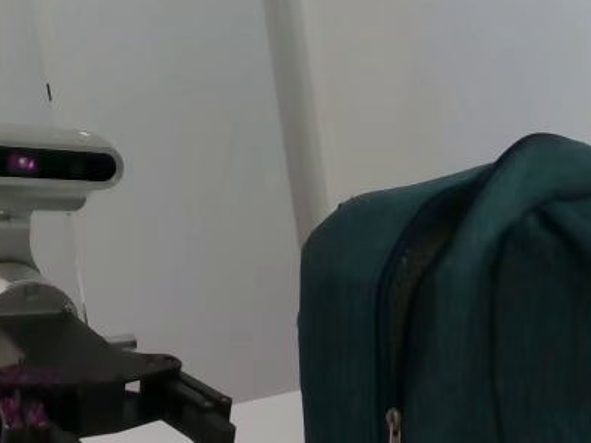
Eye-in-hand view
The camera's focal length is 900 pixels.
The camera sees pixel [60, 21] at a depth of one hundred twenty-three centimetres.
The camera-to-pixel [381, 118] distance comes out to one hundred seven centimetres.
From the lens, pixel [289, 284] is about one hundred thirty centimetres away.
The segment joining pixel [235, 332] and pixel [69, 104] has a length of thirty-nine centimetres.
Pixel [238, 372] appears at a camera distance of one hundred twenty-seven centimetres.
